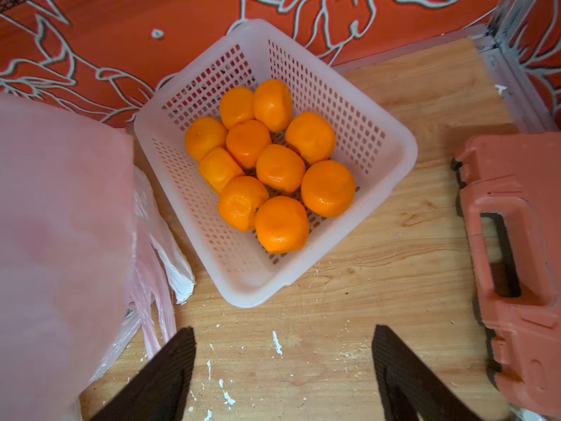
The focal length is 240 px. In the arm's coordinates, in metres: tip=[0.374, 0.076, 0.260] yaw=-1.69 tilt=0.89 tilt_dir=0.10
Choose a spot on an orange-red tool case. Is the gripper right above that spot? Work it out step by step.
Orange-red tool case: at (556, 254)
Spot straight below the gripper: (333, 320)
Gap right in the picture ≈ 0.228 m
Gap up in the picture ≈ 0.061 m
Picture right, in the arm's axes = (cos(yaw), sin(yaw)) = (cos(-1.69), sin(-1.69)) = (-0.119, -0.993)
Picture up, in the arm's axes = (-sin(yaw), cos(yaw)) = (0.993, -0.119)
Move = gap right * picture right + gap up * picture up = 0.228 * (-0.119, -0.993) + 0.061 * (0.993, -0.119) = (0.033, -0.234) m
New position = tip + move = (0.374, 0.076) + (0.033, -0.234) = (0.407, -0.158) m
Distance to move = sqrt(0.033^2 + (-0.234)^2) = 0.236 m
Lined up (within 0.02 m)? 0.236 >= 0.02, so no
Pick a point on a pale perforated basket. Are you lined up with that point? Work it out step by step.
Pale perforated basket: at (374, 128)
Spot straight below the gripper: (333, 320)
Gap right in the picture ≈ 0.071 m
Gap up in the picture ≈ 0.202 m
Picture right, in the arm's axes = (cos(yaw), sin(yaw)) = (cos(-1.69), sin(-1.69)) = (-0.119, -0.993)
Picture up, in the arm's axes = (-sin(yaw), cos(yaw)) = (0.993, -0.119)
Move = gap right * picture right + gap up * picture up = 0.071 * (-0.119, -0.993) + 0.202 * (0.993, -0.119) = (0.192, -0.095) m
New position = tip + move = (0.374, 0.076) + (0.192, -0.095) = (0.566, -0.019) m
Distance to move = sqrt(0.192^2 + (-0.095)^2) = 0.214 m
Lined up (within 0.02 m)? 0.214 >= 0.02, so no
